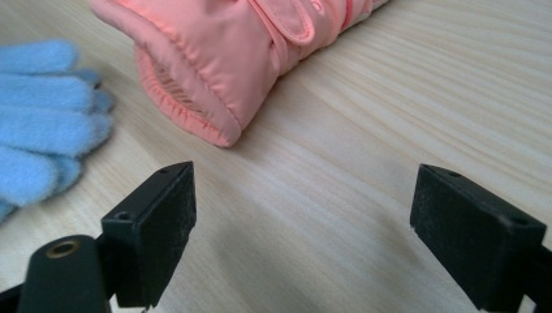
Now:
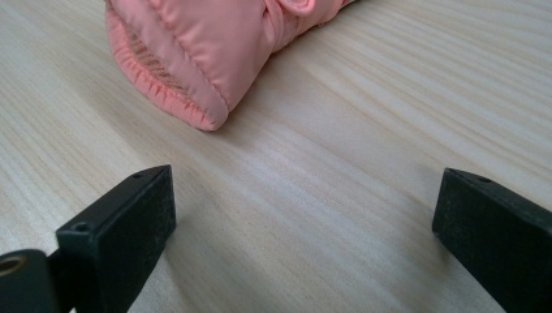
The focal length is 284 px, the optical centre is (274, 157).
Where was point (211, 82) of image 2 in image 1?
[226, 106]
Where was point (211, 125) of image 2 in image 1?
[227, 142]
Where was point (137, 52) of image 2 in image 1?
[163, 83]
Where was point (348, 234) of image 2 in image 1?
[347, 235]
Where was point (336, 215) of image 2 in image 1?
[336, 219]
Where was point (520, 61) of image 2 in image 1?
[505, 76]
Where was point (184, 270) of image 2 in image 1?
[205, 267]
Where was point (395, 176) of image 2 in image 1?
[389, 184]
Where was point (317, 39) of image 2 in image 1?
[318, 62]
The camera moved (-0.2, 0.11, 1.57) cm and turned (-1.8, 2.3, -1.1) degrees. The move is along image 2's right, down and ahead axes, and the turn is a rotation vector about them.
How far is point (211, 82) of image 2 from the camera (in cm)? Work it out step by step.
In image 1: (226, 106)
Lens distortion: small
Corrected for the turn = (226, 106) rotated by (1.8, -2.3, 1.1) degrees = (215, 95)
Shift in y = 95 − 82 = 13 px
Pixels from centre = 95 − 157 = -62 px
Depth = (focal length × move down − pixels from centre × move ahead) ÷ shift = (284 × 0.11 − (-62) × 1.57) ÷ 13 = (31.24 − (-97.34)) ÷ 13 = 128.58 ÷ 13 = 9.9 cm
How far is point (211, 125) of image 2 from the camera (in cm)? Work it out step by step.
In image 1: (227, 142)
Lens distortion: small
Corrected for the turn = (227, 142) rotated by (1.8, -2.3, 1.1) degrees = (215, 132)
Shift in y = 132 − 125 = 7 px, too small to triangulate
Depth by eye ≈ 10.7 cm
